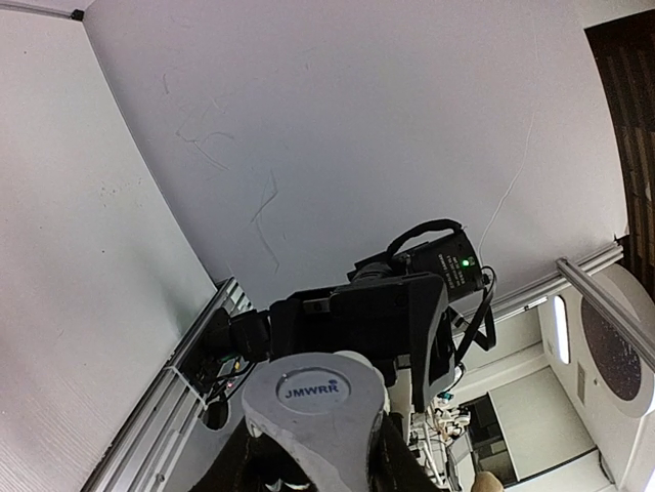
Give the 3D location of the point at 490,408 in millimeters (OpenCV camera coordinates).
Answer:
(2792, 2727, 4741)

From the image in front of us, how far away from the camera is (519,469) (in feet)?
11.498

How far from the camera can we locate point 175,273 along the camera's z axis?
2.084 ft

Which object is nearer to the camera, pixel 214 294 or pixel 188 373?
pixel 188 373

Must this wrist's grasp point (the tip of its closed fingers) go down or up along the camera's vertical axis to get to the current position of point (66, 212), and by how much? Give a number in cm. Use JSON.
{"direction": "up", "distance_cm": 9.3}

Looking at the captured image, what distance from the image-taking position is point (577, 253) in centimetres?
66.0

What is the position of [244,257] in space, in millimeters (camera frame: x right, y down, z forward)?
(-164, 39, 755)

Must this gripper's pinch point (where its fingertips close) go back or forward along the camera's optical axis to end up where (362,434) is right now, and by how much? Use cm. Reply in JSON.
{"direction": "back", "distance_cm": 2.7}

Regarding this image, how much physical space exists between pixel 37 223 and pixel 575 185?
3.194 feet

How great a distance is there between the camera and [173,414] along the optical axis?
1.512ft

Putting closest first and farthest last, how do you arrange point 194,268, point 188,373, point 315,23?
point 188,373
point 315,23
point 194,268

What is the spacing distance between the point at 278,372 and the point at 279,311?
0.119 meters

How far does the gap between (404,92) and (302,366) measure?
24.35 inches

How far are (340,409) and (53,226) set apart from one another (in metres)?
0.507

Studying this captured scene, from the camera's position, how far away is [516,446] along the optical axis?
384.6 centimetres

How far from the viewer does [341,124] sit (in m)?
0.634

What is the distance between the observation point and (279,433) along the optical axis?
6.6 centimetres

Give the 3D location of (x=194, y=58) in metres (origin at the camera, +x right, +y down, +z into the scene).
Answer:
(-0.250, -0.365, 0.610)

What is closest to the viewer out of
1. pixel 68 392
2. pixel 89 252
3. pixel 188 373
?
pixel 68 392

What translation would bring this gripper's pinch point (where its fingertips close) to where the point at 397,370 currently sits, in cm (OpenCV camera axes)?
(4.7, 2.7, 10.4)

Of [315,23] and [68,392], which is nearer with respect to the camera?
[68,392]

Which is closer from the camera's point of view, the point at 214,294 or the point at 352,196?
the point at 352,196

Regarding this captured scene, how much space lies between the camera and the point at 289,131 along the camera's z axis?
0.650 meters

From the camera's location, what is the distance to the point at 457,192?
0.651 meters

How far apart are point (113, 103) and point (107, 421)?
0.602 meters

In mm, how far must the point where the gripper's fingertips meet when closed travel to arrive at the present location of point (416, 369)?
59

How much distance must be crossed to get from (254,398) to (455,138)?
64.9cm
